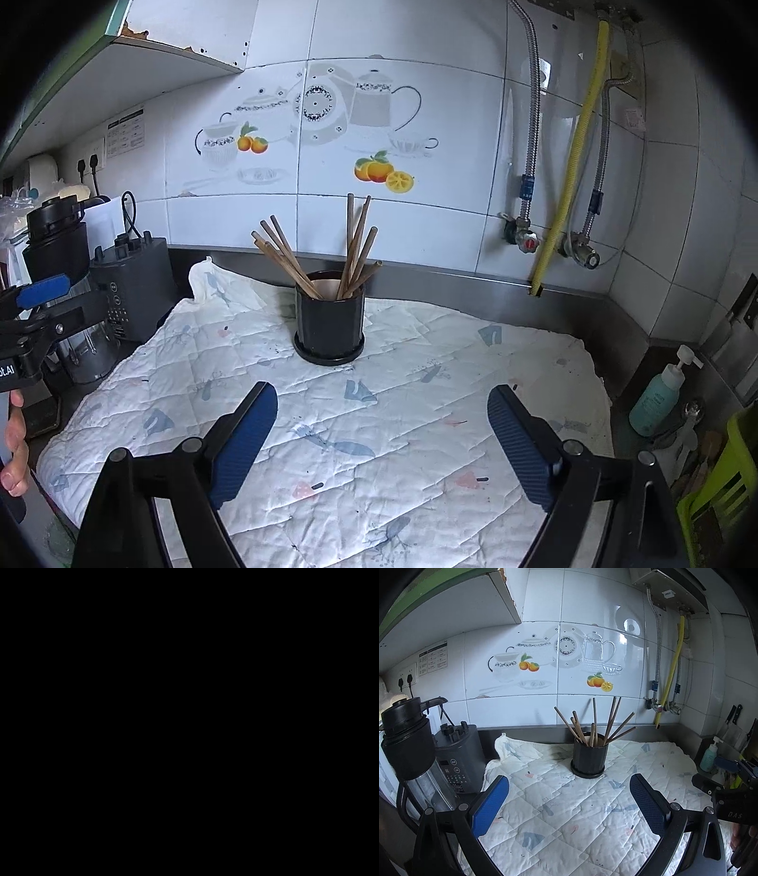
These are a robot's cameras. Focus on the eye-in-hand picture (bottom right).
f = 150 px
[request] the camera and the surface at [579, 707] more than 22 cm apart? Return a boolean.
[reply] true
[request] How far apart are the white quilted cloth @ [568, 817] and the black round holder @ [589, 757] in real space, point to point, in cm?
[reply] About 17.4 cm.
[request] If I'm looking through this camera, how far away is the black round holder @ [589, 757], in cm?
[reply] I'd say 40.8 cm.
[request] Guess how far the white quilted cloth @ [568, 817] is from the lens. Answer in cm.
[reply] Maybe 30.2 cm.
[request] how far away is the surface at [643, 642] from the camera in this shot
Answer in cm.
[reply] I'd estimate 43.7 cm.
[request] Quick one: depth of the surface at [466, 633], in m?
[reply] Estimated at 0.314 m.
